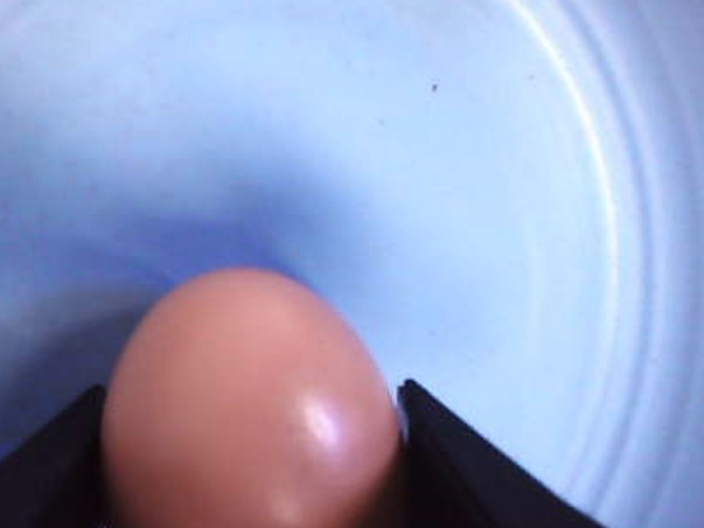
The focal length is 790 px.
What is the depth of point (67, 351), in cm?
13.3
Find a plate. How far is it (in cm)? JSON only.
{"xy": [40, 61], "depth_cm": 12.4}
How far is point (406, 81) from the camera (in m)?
0.151
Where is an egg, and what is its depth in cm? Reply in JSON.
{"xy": [253, 441], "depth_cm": 9.7}
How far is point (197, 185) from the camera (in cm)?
13.8
